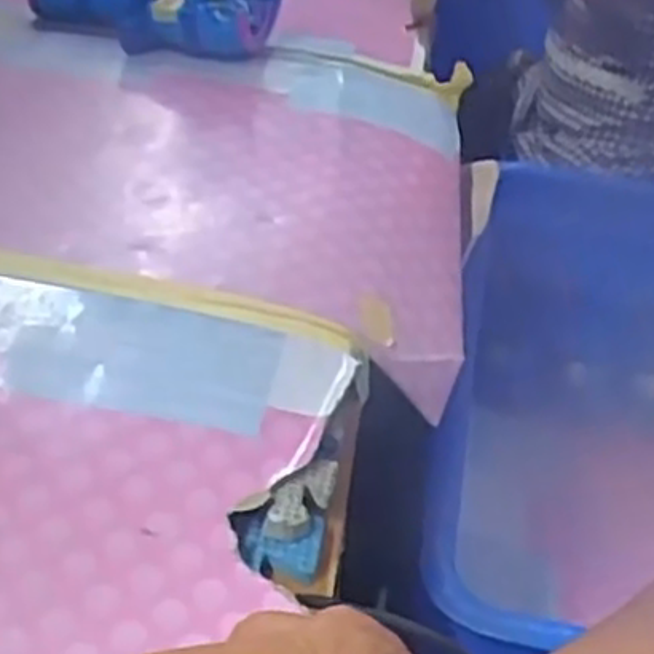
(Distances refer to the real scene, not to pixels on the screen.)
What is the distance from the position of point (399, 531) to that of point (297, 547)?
125mm

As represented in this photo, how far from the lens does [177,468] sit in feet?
1.310

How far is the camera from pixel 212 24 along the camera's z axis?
2.192ft

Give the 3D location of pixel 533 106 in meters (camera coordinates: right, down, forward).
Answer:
(0.208, -0.223, 1.105)

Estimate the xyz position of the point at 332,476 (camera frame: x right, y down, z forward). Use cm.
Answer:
(0.2, 5.7, 41.5)

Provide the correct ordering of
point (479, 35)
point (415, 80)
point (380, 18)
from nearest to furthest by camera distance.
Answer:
1. point (415, 80)
2. point (380, 18)
3. point (479, 35)

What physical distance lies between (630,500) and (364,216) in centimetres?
34.7

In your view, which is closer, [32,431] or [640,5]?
[32,431]

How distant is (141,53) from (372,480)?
32.4 cm

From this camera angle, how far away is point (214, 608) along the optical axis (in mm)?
363

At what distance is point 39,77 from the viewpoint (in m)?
0.645

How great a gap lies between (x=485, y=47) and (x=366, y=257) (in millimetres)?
641

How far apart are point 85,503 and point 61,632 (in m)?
0.051

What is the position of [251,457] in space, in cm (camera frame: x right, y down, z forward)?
(-2.9, 5.0, 41.2)

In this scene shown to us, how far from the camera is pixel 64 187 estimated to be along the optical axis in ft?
1.822

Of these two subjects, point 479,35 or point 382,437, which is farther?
point 479,35

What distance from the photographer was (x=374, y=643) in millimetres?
216

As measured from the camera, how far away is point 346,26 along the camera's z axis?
83.2 centimetres

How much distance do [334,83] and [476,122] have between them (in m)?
0.555

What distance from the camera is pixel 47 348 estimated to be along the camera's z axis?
441 millimetres

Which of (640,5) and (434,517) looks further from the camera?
(640,5)

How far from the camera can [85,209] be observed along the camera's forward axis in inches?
21.34

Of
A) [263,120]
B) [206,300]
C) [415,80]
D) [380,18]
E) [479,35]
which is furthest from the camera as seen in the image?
[479,35]
